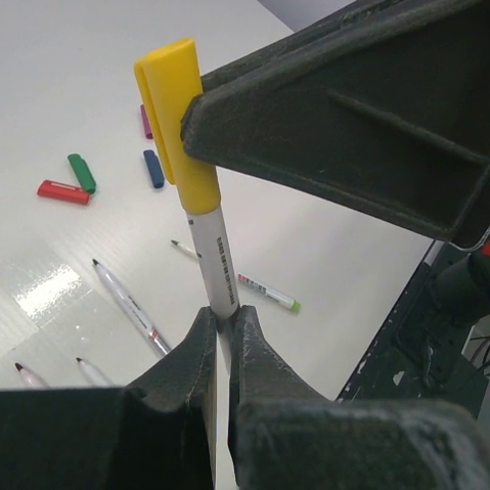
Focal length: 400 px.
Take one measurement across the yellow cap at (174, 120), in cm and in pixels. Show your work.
True span ≈ 4.1 cm
Edge pixels: (162, 47), (191, 213)
Span in the image = √((191 − 162)² + (213 − 47)²) = 169 px
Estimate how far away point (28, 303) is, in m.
0.300
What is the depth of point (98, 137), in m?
0.401
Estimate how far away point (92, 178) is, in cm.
36.7
